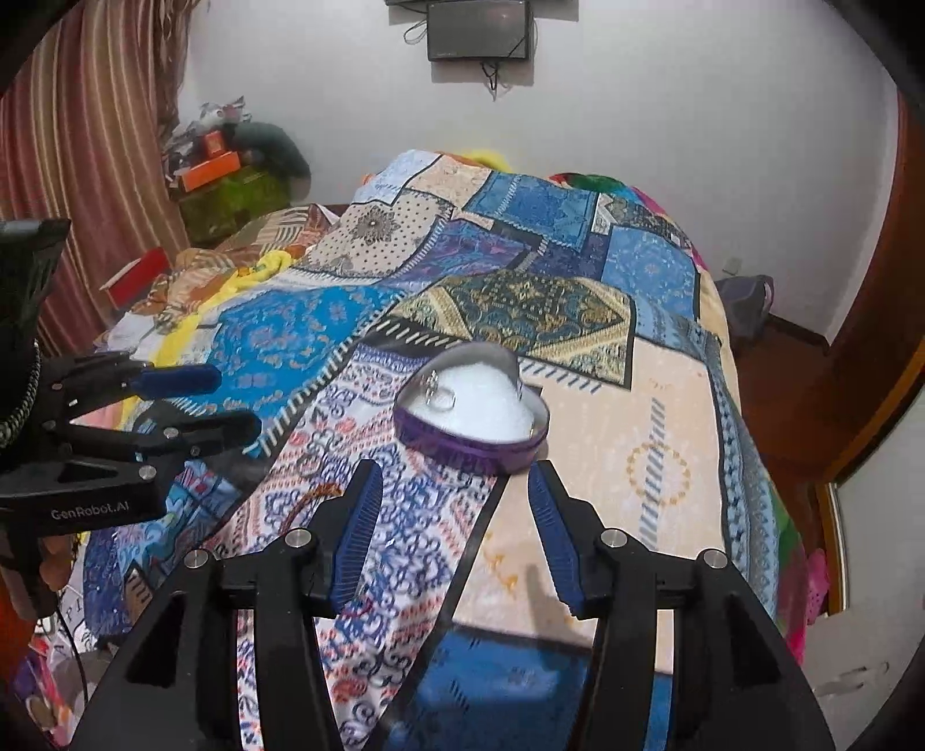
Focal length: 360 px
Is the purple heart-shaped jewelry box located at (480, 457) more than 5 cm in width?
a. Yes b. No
a. Yes
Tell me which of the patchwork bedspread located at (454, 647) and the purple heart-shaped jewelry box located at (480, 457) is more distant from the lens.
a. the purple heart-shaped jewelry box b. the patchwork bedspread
a. the purple heart-shaped jewelry box
